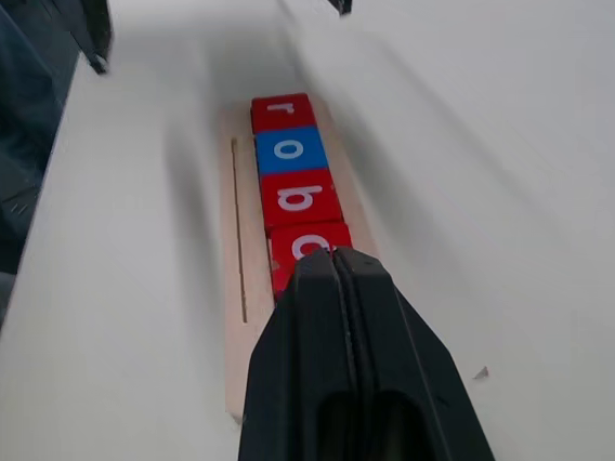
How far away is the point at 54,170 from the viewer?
21.0 cm

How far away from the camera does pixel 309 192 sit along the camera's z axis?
16.2cm

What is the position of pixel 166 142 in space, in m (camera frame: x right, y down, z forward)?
(-0.075, -0.047, 0.221)

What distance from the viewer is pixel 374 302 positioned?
0.226 ft

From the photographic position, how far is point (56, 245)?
180 mm

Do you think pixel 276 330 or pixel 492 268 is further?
pixel 492 268

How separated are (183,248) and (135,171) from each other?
5.8 centimetres

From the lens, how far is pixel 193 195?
0.644 ft

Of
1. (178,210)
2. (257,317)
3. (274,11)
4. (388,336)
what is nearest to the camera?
(388,336)

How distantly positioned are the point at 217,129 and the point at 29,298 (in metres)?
0.120

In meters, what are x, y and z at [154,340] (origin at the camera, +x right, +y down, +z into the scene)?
(-0.055, 0.040, 0.152)

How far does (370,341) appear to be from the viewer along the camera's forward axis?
64 mm

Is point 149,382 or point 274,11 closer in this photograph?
point 149,382

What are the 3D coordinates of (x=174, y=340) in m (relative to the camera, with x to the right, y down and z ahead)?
(-0.048, 0.040, 0.152)

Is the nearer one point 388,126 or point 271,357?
point 271,357

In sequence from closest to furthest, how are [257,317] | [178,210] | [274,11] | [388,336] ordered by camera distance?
[388,336] → [257,317] → [178,210] → [274,11]

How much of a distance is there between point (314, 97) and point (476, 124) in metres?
0.085

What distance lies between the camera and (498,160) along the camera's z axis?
204mm

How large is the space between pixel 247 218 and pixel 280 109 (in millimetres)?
63

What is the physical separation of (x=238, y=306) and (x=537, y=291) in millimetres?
110

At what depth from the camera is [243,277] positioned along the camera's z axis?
0.146 m

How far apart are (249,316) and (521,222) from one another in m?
0.121

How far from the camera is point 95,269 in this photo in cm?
17.1
